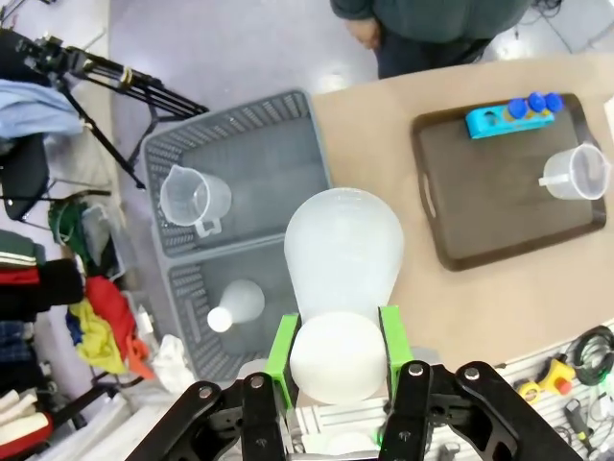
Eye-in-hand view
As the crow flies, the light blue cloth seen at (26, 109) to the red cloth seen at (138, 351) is 132.8 centimeters.
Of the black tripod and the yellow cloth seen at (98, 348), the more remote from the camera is the yellow cloth.
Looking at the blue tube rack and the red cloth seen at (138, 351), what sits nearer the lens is the blue tube rack.
